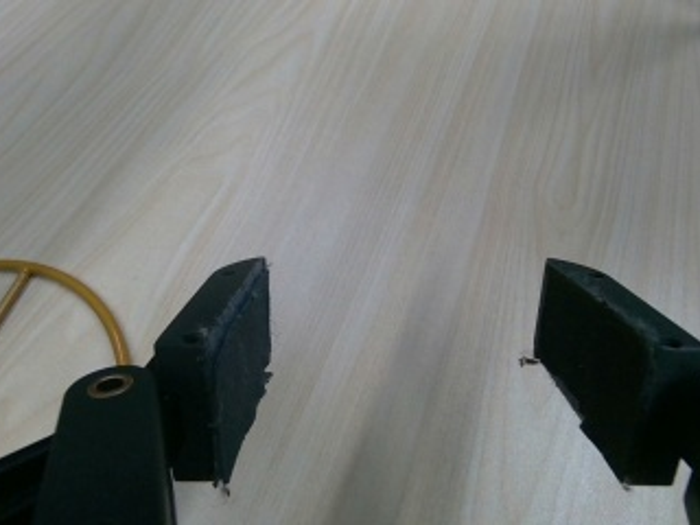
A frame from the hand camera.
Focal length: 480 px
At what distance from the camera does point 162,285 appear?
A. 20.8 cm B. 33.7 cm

A

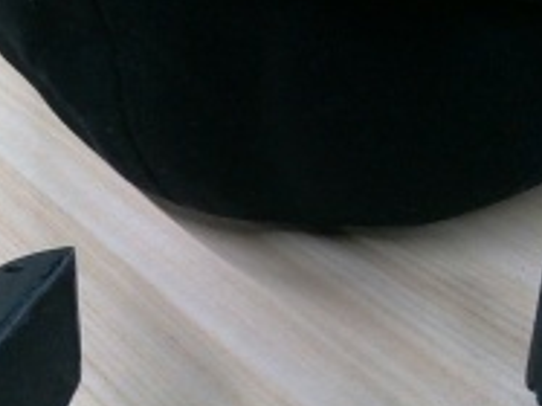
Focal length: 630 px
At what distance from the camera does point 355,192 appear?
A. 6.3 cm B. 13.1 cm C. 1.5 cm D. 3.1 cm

B

